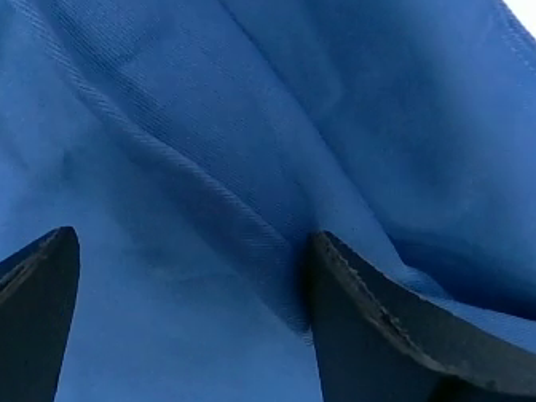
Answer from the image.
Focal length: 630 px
Query: Is the blue cloth at (190, 23) less than 9 cm from the gripper's fingertips? (yes/no)
Result: yes
